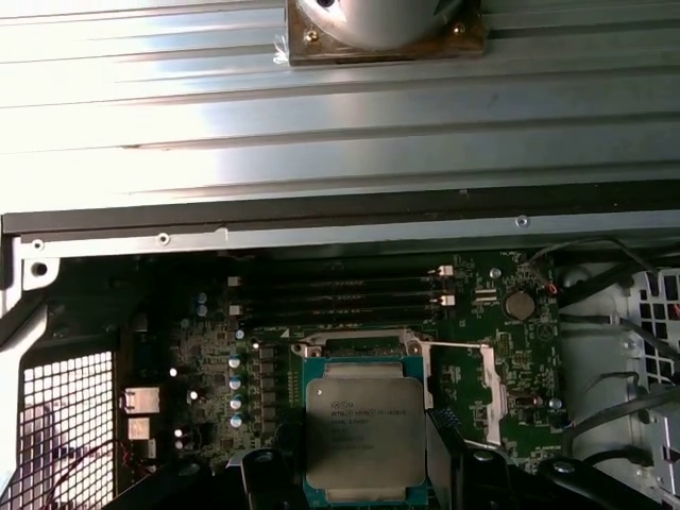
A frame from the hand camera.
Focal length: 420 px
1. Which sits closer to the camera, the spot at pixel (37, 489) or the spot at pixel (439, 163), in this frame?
The spot at pixel (37, 489) is nearer the lens.
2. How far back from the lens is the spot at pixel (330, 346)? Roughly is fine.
About 12 in.
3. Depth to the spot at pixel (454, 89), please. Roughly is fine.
Looks like 13 in.
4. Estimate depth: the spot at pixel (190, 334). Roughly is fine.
It's about 12 in away.
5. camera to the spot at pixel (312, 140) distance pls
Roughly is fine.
Maybe 13 in.
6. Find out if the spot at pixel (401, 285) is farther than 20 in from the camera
nope
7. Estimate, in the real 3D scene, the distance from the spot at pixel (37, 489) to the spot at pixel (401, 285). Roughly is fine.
9 in or so.
